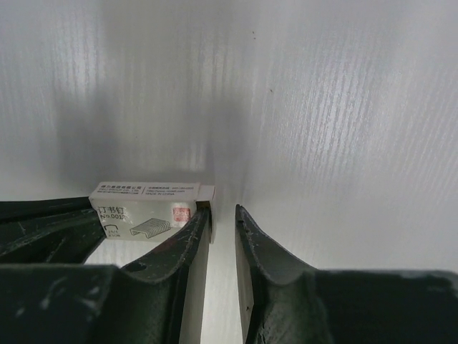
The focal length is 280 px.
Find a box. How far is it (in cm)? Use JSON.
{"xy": [144, 211], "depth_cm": 13.7}
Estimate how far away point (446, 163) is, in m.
0.136
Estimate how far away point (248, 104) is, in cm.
13.5
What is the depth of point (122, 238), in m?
0.146
